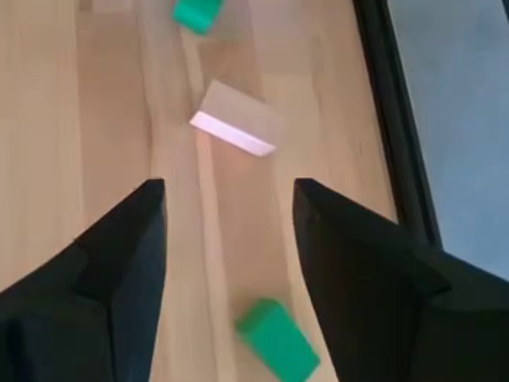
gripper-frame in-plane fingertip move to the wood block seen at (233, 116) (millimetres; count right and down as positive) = [19, 59]
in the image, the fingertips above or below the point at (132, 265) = above
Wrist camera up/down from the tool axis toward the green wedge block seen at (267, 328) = down
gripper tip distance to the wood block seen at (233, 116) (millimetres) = 228
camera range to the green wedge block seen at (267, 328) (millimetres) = 310
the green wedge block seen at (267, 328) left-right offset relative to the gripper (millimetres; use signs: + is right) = 39
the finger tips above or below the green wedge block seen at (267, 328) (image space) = above
